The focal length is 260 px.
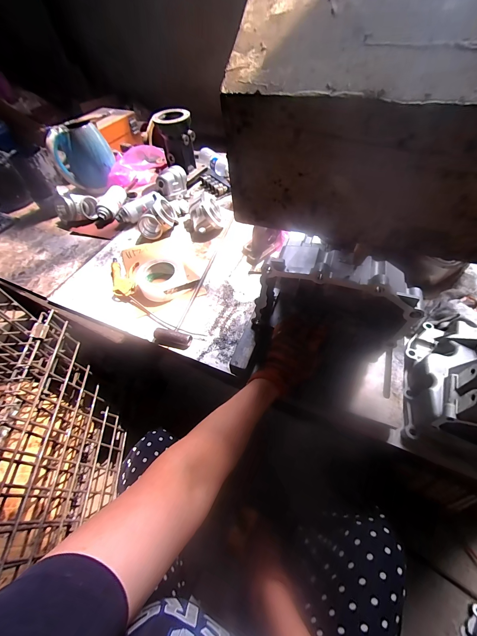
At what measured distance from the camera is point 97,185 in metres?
1.010

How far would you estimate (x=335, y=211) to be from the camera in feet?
0.736

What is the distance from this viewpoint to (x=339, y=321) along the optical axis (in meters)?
0.481

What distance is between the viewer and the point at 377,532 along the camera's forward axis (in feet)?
1.300

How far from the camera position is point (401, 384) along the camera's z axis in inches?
18.01

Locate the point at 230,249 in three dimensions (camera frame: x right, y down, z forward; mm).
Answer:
(-24, -200, 752)

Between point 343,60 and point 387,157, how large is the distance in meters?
0.065

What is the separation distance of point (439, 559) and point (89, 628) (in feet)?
3.263

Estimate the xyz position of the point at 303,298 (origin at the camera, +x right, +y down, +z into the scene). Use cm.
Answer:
(12.4, -3.8, 49.2)

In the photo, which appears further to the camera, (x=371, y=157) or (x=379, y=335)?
(x=379, y=335)

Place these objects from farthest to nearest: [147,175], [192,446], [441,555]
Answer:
1. [147,175]
2. [441,555]
3. [192,446]

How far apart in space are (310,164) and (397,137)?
57mm

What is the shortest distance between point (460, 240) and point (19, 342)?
36.28 inches

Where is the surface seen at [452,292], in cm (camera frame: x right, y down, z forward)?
(47.4, -5.6, 57.4)

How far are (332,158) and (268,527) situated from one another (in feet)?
1.886

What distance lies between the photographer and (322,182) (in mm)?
207

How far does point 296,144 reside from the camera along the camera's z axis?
0.191 metres

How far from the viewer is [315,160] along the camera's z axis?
0.644 ft

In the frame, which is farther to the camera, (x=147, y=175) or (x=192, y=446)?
(x=147, y=175)

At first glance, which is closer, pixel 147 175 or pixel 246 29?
pixel 246 29

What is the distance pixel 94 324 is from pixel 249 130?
59.9cm

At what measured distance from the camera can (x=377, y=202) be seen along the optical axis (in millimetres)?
206

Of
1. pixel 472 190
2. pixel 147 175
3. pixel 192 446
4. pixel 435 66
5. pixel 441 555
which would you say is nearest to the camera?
pixel 435 66
